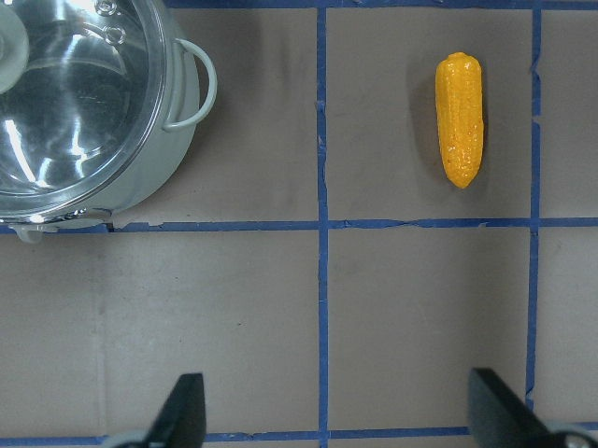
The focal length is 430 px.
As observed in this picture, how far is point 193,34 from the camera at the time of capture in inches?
18.11

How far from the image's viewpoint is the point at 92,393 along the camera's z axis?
47.8cm

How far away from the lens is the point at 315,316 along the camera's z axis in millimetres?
482

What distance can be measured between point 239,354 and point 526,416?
0.403m

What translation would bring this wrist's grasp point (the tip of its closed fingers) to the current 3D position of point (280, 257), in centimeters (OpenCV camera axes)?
(-3.7, -2.0, 31.7)

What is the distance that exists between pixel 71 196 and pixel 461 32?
1.381 ft

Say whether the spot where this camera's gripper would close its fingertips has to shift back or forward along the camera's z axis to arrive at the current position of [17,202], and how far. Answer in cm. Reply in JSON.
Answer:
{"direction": "forward", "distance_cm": 18.5}

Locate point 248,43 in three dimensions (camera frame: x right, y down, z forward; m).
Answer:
(-0.061, -0.191, 0.462)

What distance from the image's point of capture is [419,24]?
0.468 m

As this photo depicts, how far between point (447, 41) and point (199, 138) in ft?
0.949

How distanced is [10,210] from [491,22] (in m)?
0.501

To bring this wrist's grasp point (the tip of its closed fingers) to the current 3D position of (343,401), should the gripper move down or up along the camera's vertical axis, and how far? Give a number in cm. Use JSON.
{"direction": "down", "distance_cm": 14.5}

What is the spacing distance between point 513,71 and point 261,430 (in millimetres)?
490

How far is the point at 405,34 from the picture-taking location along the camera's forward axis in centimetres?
46.8

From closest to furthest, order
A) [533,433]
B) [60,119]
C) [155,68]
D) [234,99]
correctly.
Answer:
1. [533,433]
2. [155,68]
3. [60,119]
4. [234,99]

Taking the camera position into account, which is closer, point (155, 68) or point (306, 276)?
point (155, 68)

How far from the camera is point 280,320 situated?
1.577 ft

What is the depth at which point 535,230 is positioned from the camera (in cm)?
48.5

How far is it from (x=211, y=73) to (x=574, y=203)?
0.415 meters

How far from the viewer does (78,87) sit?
414 millimetres

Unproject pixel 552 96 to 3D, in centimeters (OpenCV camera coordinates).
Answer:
(27.5, -13.8, 47.7)

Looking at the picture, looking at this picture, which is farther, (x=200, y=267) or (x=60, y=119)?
(x=200, y=267)

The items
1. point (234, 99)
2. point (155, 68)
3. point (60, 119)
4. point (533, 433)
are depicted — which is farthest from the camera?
point (234, 99)

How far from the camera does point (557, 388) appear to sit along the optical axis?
0.496 m

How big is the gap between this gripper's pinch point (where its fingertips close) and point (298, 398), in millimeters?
356

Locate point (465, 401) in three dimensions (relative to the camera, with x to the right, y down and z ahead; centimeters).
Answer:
(18.4, 20.7, 49.3)

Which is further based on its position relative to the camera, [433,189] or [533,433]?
[433,189]
